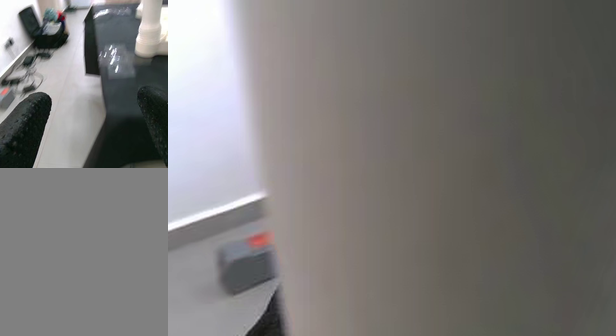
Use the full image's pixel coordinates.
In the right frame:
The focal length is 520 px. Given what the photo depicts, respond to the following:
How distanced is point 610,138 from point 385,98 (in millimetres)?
22

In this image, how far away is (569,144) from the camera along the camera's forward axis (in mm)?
49

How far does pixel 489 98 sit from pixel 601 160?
1.2 cm

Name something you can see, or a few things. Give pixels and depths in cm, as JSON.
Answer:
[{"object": "white leg", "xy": [501, 195], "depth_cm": 5.0}]

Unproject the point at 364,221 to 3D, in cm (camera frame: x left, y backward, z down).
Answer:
(0.3, -5.5, 0.6)

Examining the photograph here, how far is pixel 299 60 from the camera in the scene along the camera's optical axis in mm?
55

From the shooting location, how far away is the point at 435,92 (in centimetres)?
5.1

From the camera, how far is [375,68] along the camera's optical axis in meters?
0.05

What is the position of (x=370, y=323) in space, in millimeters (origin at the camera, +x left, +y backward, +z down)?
(2, -57, 18)

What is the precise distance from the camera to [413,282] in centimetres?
5.4

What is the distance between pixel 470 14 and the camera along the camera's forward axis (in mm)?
51

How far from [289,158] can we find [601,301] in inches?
1.46

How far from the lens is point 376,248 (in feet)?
0.18

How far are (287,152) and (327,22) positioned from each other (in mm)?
15

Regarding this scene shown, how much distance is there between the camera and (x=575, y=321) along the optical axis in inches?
2.07
